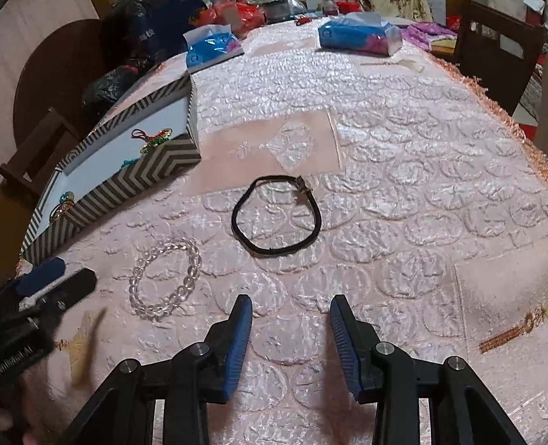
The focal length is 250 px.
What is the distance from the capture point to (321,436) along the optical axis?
0.08 metres

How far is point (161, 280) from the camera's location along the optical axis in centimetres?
16.3

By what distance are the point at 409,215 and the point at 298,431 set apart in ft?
0.47

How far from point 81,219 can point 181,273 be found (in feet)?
0.59

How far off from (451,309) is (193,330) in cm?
15.2

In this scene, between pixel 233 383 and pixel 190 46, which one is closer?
pixel 233 383

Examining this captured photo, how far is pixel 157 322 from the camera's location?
144mm

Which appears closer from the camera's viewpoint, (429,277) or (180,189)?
(429,277)

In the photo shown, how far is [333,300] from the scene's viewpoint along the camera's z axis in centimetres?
11.5

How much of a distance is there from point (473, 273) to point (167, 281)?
203mm

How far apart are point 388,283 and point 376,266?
0.042ft

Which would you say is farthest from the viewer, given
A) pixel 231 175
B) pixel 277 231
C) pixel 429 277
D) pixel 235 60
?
pixel 235 60

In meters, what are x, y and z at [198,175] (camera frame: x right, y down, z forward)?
(-0.071, -0.044, 0.219)

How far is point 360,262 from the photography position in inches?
5.29

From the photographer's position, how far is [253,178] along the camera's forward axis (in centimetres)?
19.7

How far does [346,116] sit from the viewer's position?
0.22m

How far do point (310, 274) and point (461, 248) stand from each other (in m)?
0.10

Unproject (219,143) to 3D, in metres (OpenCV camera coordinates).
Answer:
(-0.057, -0.082, 0.242)

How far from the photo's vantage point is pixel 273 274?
14.4 cm

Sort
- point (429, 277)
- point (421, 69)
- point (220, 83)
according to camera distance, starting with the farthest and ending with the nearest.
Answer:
point (220, 83), point (421, 69), point (429, 277)

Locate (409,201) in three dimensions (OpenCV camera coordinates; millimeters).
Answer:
(92, -16, 149)

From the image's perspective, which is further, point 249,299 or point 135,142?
point 135,142

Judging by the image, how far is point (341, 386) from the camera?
98mm
